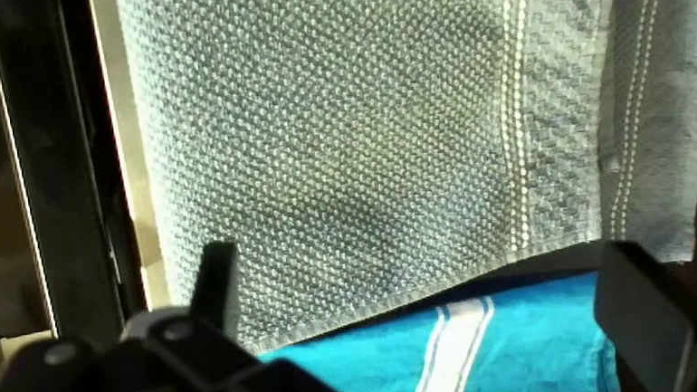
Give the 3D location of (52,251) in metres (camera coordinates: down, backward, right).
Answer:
(0.030, -0.348, -0.160)

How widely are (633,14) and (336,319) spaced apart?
0.671 ft

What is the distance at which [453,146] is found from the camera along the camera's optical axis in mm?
327

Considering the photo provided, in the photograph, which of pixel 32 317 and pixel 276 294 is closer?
pixel 276 294

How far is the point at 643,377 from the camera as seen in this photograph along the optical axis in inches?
5.74

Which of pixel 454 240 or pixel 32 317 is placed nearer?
pixel 454 240

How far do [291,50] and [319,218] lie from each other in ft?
0.258

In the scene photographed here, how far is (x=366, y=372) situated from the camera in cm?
39.2

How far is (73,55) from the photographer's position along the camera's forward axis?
1.093ft

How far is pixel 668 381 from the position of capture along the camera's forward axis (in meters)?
0.137

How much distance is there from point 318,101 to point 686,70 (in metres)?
0.181

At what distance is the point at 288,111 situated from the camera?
29.9 centimetres

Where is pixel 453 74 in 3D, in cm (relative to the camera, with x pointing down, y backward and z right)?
(-5.7, -31.8, 4.9)

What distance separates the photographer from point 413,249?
13.13 inches

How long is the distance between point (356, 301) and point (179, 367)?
228 millimetres

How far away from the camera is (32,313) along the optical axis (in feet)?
2.858

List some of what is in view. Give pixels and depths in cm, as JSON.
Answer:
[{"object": "pale towel", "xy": [330, 78], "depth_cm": 30.2}]
